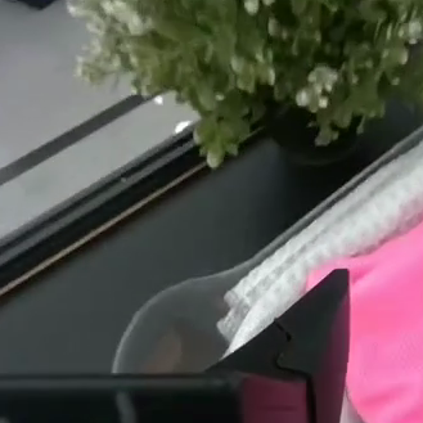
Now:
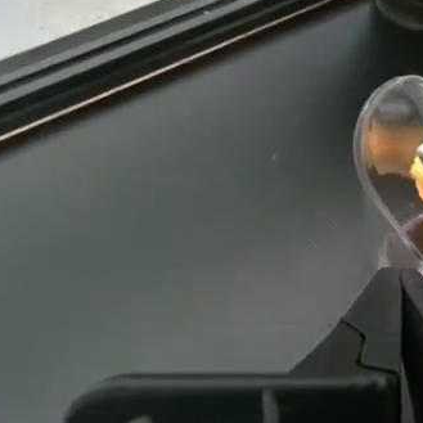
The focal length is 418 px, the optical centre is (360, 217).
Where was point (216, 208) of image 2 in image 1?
[141, 369]
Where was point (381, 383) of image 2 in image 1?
on the gripper
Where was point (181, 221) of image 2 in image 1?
hidden
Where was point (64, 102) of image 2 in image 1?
[10, 279]
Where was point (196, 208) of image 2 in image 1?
[123, 371]
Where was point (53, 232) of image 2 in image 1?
hidden
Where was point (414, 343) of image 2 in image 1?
on the gripper
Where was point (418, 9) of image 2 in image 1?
[314, 149]
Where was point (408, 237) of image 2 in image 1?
hidden
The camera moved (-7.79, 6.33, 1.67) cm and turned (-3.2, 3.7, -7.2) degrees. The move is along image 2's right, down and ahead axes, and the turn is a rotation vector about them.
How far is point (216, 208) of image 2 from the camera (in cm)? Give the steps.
In image 1: (141, 369)
Lens distortion: small
Without the rotation = (141, 369) rotated by (3.2, -3.7, 7.2) degrees = (93, 318)
Disparity in x = 93 - 216 = -123 px
Pixels from centre = 93 - 360 = -267 px
Depth = (focal length * move right - pixels from centre * move ahead) / disparity = (418 * (-7.79) - (-267) * 1.67) / (-123) = (-3256.22 - (-445.89)) / (-123) = -2810.33 / (-123) = 22.8 cm
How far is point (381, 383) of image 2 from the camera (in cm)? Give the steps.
In image 1: it moves with the camera, so can't triangulate
Depth by eye ≈ 3.5 cm
